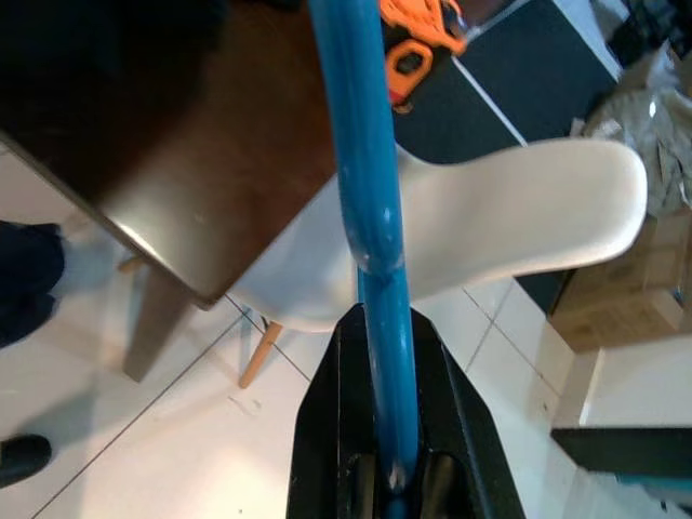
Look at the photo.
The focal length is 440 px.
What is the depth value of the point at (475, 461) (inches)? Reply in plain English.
Measured from the camera, the point at (475, 461) is 2.6 inches away.

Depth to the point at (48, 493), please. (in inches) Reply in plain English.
The camera is separated from the point at (48, 493) by 30.7 inches.

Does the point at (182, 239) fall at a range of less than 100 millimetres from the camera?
no

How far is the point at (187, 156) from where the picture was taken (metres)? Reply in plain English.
Relative to the camera, the point at (187, 156) sits at a depth of 0.326 metres.

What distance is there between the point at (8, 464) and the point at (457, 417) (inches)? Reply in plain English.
Taking depth into account, the point at (8, 464) and the point at (457, 417) are 37.4 inches apart.

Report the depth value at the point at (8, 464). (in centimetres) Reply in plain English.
Relative to the camera, the point at (8, 464) sits at a depth of 73.4 centimetres.

